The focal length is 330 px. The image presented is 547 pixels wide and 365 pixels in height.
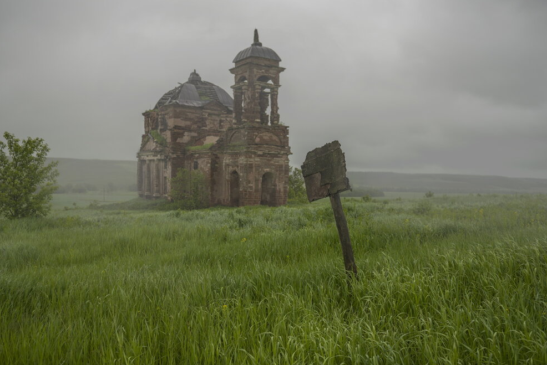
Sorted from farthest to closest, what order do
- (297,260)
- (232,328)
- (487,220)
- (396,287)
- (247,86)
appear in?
(247,86) → (487,220) → (297,260) → (396,287) → (232,328)

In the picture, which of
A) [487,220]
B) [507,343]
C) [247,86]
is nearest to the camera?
[507,343]

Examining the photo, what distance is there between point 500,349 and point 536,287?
154cm

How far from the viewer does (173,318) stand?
11.1 ft

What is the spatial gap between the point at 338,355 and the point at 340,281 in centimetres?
205

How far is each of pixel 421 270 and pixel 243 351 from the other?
2.92 meters

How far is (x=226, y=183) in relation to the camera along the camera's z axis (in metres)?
25.8

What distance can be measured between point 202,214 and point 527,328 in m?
15.1

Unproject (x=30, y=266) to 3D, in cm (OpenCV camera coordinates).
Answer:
(-486, 168, 634)

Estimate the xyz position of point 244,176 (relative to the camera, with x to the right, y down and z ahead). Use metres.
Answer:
(-2.16, -0.46, 24.23)

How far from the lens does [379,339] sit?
2.90 m

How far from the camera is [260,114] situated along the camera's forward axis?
25.6 metres

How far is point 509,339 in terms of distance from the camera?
2.72 metres

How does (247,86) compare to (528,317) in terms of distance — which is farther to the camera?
(247,86)

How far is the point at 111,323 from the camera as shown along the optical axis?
3.36 metres

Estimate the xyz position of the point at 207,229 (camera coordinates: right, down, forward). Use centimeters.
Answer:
(-210, 146, 1022)

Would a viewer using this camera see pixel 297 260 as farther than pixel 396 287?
Yes

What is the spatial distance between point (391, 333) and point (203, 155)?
25.7 m

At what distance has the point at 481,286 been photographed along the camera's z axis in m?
4.06

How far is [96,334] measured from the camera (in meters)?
3.12

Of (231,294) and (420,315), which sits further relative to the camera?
(231,294)

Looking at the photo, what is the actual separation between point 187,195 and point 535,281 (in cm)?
2514

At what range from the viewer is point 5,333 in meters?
3.06
